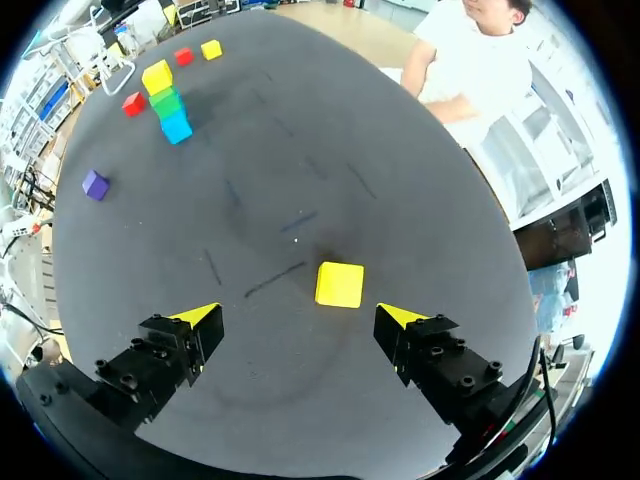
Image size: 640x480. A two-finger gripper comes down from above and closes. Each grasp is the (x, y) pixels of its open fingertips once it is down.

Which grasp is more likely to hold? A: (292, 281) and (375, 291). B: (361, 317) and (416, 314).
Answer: A

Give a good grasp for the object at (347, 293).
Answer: [[303, 283], [367, 286]]

